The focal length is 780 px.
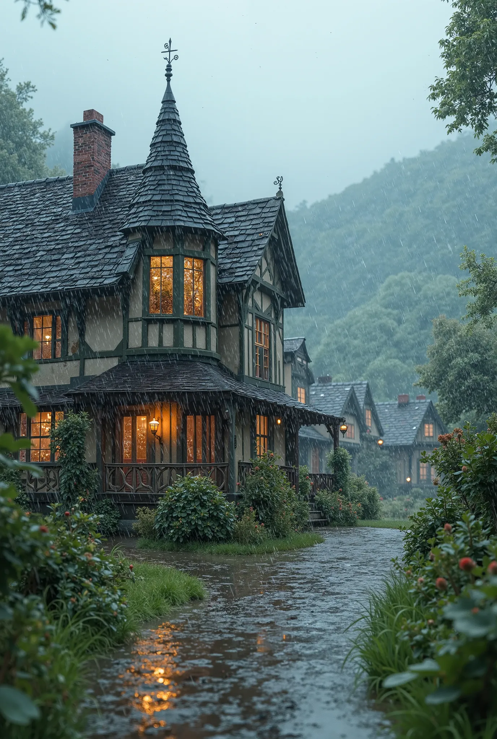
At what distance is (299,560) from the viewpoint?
559 inches

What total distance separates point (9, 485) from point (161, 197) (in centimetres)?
1749

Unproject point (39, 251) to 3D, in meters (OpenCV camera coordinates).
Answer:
(-6.35, -3.58, 23.58)

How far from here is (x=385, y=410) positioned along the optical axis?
2403 inches

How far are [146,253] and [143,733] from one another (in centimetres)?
1708

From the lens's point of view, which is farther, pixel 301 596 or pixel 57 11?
pixel 301 596

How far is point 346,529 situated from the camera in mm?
23250

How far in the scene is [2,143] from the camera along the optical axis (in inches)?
1727

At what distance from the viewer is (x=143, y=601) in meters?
8.37

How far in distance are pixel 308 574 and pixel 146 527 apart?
5.98 m

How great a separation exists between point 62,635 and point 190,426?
15.0 metres

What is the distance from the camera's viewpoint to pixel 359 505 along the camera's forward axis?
90.6 feet

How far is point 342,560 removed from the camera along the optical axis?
46.4 ft

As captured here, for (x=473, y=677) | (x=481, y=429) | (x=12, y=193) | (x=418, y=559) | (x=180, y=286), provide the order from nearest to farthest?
(x=473, y=677) → (x=418, y=559) → (x=180, y=286) → (x=12, y=193) → (x=481, y=429)

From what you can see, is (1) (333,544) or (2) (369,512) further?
(2) (369,512)

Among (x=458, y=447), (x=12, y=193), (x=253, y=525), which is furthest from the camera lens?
(x=12, y=193)

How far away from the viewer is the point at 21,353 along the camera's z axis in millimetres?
4027

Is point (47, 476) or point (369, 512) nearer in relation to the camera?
point (47, 476)

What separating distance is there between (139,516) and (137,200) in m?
8.90

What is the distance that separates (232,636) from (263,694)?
201 centimetres

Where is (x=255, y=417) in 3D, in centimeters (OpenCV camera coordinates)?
(20, 138, 2239)

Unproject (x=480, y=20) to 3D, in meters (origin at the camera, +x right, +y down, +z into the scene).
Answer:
(6.54, -9.83, 21.91)

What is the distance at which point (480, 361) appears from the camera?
3666 cm
